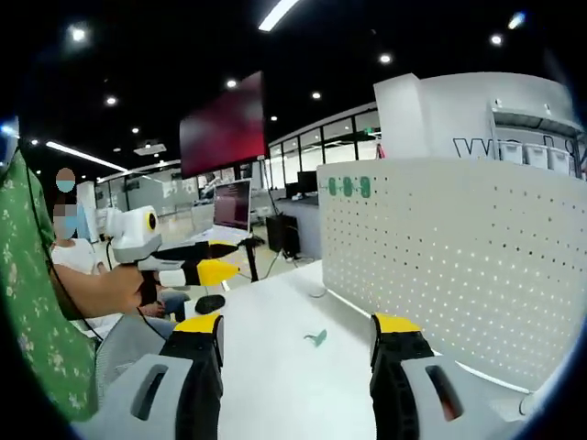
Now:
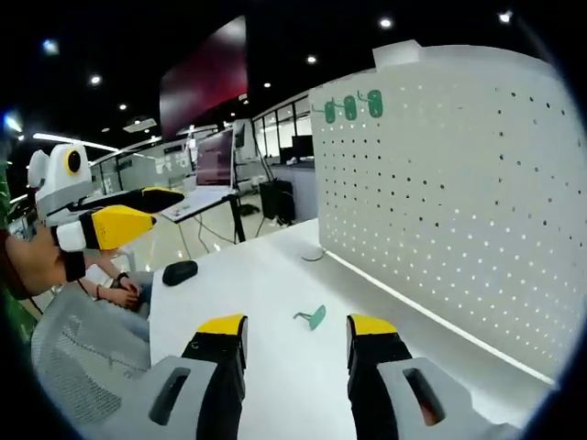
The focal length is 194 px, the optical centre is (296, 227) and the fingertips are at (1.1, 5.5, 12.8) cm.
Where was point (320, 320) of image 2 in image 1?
[323, 340]
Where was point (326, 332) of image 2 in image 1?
[327, 348]
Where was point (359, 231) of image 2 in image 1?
[353, 277]
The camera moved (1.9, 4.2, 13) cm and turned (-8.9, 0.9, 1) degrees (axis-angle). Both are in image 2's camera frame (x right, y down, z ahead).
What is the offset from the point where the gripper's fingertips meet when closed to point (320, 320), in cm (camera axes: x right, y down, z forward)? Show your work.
In image 1: (323, 340)
Lens distortion: too large to triangulate
Depth: about 27.4 cm
Right of the camera: about 3.7 cm
Down from the camera: about 14.5 cm
Offset = (right, down, depth) - fingertips = (3.7, 14.5, 27.4) - (1.1, 5.5, 12.8) = (2.6, 9.0, 14.6) cm
Would closing now pinch that exact spot? no
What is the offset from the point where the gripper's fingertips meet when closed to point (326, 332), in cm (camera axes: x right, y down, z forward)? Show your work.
In image 1: (327, 348)
Lens distortion: too large to triangulate
Depth: about 25.5 cm
Right of the camera: about 4.3 cm
Down from the camera: about 15.6 cm
Offset = (right, down, depth) - fingertips = (4.3, 15.6, 25.5) - (1.1, 5.5, 12.8) = (3.2, 10.1, 12.7) cm
Would closing now pinch that exact spot? no
